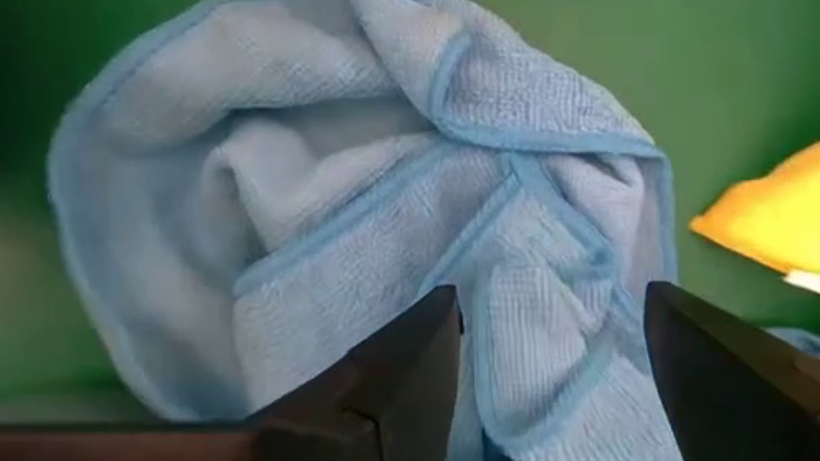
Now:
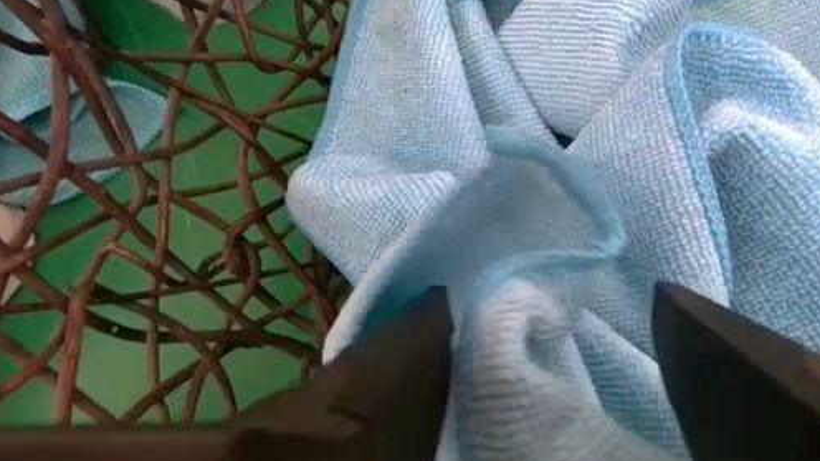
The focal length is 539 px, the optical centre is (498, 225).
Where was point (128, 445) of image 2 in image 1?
on the gripper
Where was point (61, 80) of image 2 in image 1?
out of view
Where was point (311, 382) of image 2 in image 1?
on the gripper
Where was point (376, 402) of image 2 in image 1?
on the gripper
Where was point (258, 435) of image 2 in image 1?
on the gripper
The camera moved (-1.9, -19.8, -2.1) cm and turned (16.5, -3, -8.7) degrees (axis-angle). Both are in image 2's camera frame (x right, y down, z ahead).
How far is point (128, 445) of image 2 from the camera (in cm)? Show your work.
Same point in image 1: it moves with the camera, so can't triangulate
Estimated depth: about 3.5 cm
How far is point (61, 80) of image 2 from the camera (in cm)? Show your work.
Same point in image 1: out of view, so can't triangulate
Estimated depth: about 13.0 cm
